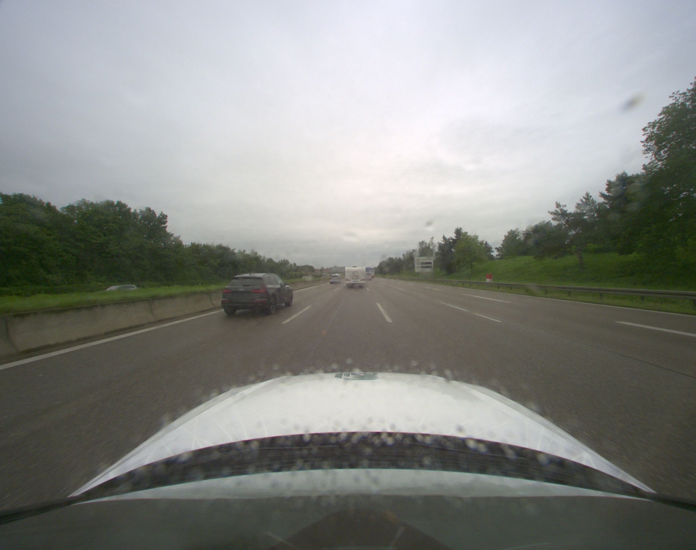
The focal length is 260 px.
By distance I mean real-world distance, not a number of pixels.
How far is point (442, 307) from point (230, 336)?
29.7 feet

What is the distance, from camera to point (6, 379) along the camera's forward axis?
13.0 feet

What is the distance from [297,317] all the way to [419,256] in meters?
54.6

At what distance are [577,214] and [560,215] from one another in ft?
4.96

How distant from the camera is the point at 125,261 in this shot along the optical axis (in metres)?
41.6

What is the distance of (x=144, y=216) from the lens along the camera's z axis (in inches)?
1940

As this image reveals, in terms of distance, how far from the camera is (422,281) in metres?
50.8

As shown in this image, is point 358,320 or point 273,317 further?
point 273,317

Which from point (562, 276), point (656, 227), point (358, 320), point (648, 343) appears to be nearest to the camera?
point (648, 343)

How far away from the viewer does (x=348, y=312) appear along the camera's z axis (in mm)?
10419

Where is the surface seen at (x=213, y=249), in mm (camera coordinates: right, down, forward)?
(-37405, -6201, 69758)

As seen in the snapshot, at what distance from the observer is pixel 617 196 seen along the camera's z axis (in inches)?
905

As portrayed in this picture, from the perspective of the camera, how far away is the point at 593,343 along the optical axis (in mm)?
5532

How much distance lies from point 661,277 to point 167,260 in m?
66.0

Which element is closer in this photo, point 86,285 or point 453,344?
point 453,344

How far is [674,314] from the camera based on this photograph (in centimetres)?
907

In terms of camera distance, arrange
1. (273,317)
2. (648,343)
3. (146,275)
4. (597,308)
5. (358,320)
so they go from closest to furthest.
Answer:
(648,343) → (358,320) → (273,317) → (597,308) → (146,275)

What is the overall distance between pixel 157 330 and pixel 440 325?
8154mm

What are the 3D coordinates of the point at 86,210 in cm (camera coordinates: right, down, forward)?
(-4111, -959, 4013)

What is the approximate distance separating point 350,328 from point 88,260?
50.8 meters

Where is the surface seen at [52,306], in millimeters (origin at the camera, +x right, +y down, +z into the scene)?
(-7074, 775, 6140)

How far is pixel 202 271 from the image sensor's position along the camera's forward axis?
67632 mm

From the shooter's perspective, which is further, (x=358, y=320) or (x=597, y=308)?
(x=597, y=308)
